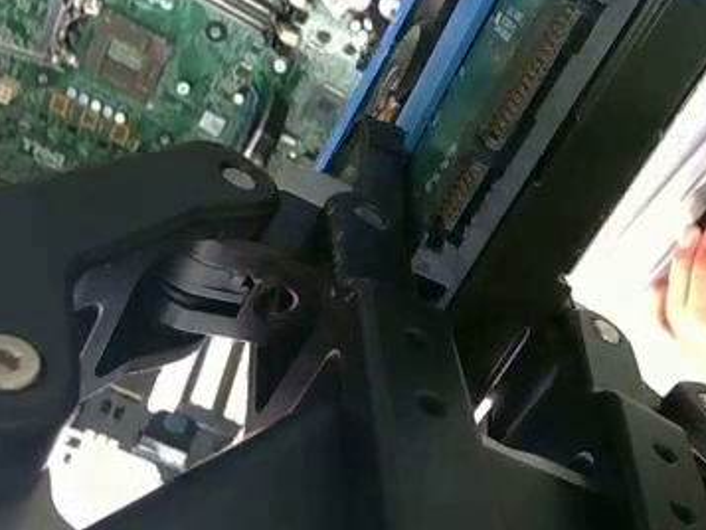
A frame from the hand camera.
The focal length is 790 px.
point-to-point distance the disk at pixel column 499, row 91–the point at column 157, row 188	5 cm.
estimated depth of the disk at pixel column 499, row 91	12 cm.
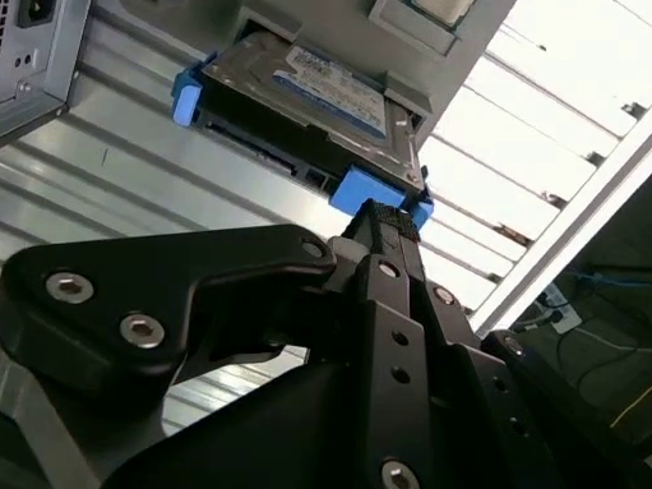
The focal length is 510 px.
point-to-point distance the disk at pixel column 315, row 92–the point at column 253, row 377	33 cm.
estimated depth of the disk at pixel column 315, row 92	24 cm.
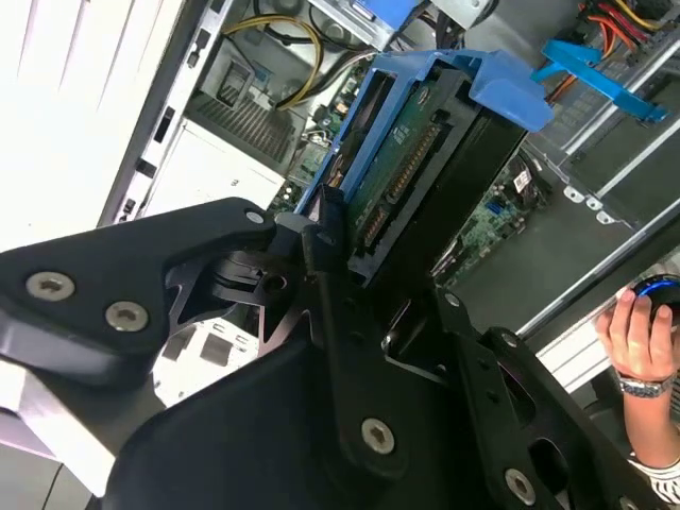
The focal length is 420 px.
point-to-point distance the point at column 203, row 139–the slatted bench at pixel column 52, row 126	28 cm.
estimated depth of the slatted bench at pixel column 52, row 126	46 cm.
